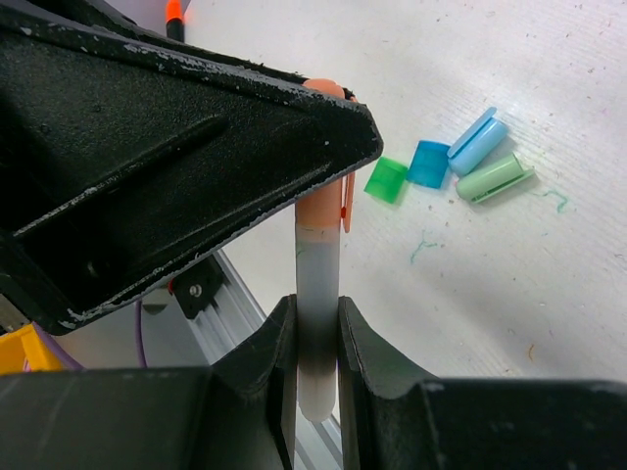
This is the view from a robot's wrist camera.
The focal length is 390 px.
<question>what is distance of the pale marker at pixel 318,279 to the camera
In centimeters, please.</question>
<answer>11.8</answer>
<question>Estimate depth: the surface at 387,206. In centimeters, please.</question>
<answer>30.2</answer>
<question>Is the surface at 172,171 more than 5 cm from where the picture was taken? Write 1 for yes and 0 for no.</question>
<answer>1</answer>
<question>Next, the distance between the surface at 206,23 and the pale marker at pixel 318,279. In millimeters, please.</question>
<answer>503</answer>
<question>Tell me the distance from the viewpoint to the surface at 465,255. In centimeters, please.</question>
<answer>26.1</answer>
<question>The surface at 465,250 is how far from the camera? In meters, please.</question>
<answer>0.261</answer>
